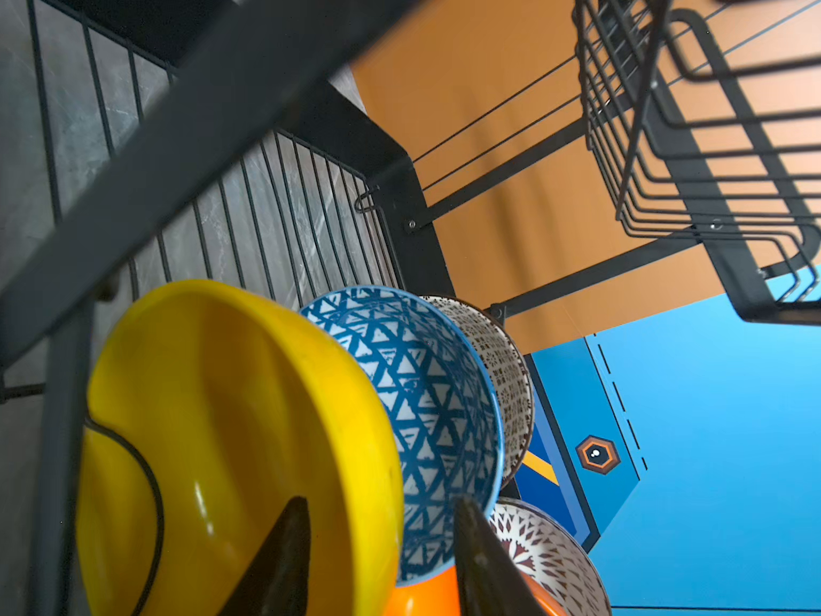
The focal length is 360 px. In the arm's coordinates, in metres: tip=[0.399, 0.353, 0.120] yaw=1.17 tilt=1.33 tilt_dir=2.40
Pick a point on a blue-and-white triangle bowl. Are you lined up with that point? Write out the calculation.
Blue-and-white triangle bowl: at (434, 422)
Where the gripper would land if lowered straight down: (249, 541)
Error right in the image ≈ 0.044 m
Error up in the image ≈ 0.043 m
Image right, in the arm's axes = (cos(yaw), sin(yaw)) = (cos(1.17), sin(1.17)) = (0.390, 0.921)
Image up, in the arm's axes = (-sin(yaw), cos(yaw)) = (-0.921, 0.390)
Move = error right × image right + error up × image up = 0.044 × (0.390, 0.921) + 0.043 × (-0.921, 0.390) = (-0.022, 0.057) m
New position = tip + move = (0.399, 0.353) + (-0.022, 0.057) = (0.377, 0.410) m
Length of the move = √((-0.022)² + 0.057²) = 0.061 m
Lined up (within 0.02 m)? 0.061 ≥ 0.02, so no
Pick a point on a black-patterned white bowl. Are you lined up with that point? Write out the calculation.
Black-patterned white bowl: at (505, 377)
Where the gripper would land if lowered straight down: (249, 541)
Error right in the image ≈ 0.084 m
Error up in the image ≈ 0.076 m
Image right, in the arm's axes = (cos(yaw), sin(yaw)) = (cos(1.17), sin(1.17)) = (0.390, 0.921)
Image up, in the arm's axes = (-sin(yaw), cos(yaw)) = (-0.921, 0.390)
Move = error right × image right + error up × image up = 0.084 × (0.390, 0.921) + 0.076 × (-0.921, 0.390) = (-0.037, 0.107) m
New position = tip + move = (0.399, 0.353) + (-0.037, 0.107) = (0.362, 0.460) m
Length of the move = √((-0.037)² + 0.107²) = 0.113 m
Lined up (within 0.02 m)? 0.113 ≥ 0.02, so no
